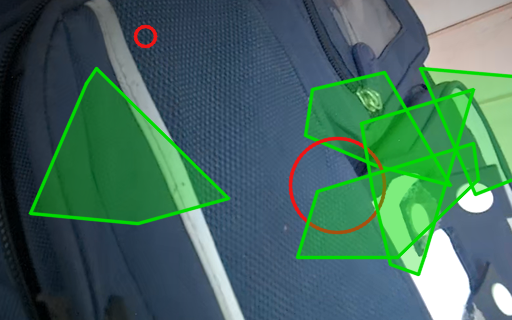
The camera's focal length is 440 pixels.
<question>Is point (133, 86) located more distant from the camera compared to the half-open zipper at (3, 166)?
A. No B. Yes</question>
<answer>B.</answer>
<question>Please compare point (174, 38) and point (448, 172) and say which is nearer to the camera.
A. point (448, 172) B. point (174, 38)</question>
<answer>B.</answer>
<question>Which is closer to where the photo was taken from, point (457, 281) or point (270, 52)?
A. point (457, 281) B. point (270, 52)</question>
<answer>B.</answer>
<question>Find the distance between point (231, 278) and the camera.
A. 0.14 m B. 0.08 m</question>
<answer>A.</answer>
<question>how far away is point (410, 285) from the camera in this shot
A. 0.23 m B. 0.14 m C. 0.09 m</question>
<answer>A.</answer>
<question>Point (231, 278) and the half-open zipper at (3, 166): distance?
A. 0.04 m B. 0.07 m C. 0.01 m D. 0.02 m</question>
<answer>B.</answer>
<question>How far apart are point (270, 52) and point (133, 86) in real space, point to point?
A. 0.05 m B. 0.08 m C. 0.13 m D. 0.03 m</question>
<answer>B.</answer>
